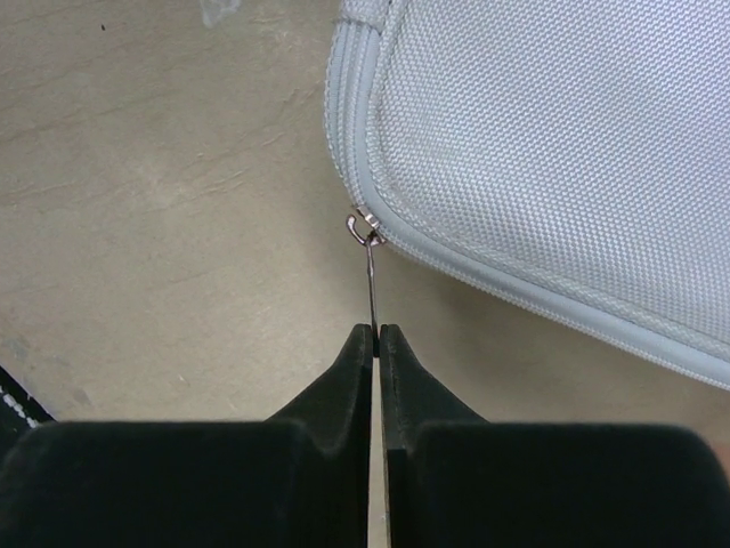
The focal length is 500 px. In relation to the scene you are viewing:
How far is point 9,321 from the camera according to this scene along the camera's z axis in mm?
230

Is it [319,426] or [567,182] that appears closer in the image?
[319,426]

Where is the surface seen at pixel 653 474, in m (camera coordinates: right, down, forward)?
(0.019, 0.013, 0.031)

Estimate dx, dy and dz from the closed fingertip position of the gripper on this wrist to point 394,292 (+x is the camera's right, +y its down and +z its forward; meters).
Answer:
(0.010, -0.009, 0.081)

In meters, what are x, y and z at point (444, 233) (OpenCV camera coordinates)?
(0.022, -0.011, 0.136)

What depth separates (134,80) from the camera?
0.21 meters

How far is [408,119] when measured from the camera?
0.427 ft

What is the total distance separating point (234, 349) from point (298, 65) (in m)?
0.13

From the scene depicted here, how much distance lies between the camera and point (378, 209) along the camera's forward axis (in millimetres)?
133

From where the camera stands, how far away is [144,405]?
240mm

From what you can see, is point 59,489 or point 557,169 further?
point 557,169

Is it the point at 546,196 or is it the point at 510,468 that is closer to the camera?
the point at 510,468

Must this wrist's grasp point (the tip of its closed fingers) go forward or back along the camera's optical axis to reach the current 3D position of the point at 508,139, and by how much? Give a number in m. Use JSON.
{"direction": "back", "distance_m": 0.018}

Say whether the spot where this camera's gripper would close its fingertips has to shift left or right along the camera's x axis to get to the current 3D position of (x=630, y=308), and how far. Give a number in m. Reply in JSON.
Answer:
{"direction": "right", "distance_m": 0.074}

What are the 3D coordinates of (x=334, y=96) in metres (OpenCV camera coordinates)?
(-0.008, -0.045, 0.128)

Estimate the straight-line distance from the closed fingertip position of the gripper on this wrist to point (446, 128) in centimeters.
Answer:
6.2

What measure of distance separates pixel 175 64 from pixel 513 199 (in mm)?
154

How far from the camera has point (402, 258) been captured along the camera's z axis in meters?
0.23

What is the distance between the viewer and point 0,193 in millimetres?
217

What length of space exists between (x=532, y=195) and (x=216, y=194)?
0.460ft

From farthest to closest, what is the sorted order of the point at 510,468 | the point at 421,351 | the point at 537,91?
1. the point at 421,351
2. the point at 537,91
3. the point at 510,468

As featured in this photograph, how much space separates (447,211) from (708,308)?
8.4 centimetres

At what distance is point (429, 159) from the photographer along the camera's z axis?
132 mm

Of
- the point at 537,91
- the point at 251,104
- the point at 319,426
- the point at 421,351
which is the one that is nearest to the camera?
the point at 319,426

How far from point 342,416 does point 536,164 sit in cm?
8.9

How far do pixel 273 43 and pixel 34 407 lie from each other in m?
0.20

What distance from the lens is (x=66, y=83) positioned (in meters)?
0.21
